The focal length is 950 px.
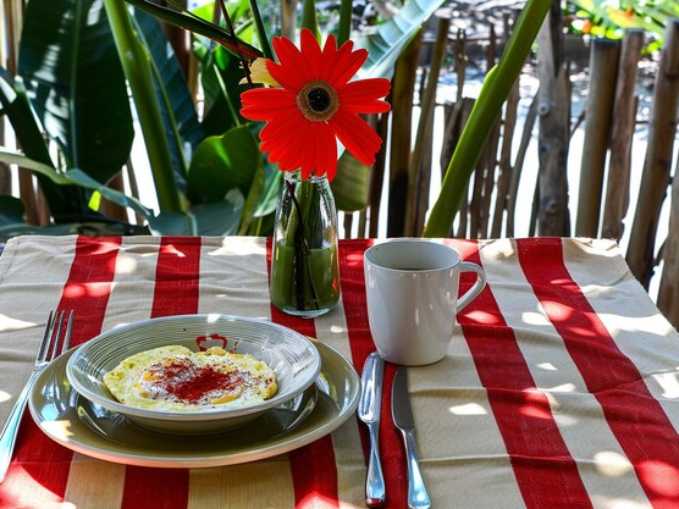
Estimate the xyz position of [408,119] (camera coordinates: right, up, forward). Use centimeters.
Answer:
(17, 33, 230)

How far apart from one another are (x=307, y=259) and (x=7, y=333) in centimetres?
34

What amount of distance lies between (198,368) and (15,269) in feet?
1.49

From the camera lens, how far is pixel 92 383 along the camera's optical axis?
0.85 metres

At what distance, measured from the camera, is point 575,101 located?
14.6ft

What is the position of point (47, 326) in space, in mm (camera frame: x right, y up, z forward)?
(-317, -78, 1026)

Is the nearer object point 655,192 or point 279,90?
point 279,90

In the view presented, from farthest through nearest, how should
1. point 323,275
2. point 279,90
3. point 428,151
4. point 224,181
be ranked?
point 428,151
point 224,181
point 323,275
point 279,90

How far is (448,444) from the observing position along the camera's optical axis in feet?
2.73

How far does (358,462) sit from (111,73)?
1588mm

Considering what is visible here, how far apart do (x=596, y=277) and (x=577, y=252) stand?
0.08 meters

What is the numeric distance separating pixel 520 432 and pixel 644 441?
11 cm

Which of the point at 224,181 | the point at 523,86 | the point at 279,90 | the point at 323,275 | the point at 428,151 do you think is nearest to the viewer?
the point at 279,90

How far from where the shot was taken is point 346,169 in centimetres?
205

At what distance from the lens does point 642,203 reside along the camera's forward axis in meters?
2.20

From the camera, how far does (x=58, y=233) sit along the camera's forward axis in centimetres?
202

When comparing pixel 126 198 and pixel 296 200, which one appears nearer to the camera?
pixel 296 200

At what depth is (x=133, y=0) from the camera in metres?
1.00

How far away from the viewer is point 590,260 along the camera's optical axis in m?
1.30

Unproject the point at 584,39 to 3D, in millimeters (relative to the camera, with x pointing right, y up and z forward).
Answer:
(1169, 1026, 4547)

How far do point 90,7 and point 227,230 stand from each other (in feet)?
2.39

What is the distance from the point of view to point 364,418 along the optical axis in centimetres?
86

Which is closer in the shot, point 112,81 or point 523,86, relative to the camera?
point 112,81
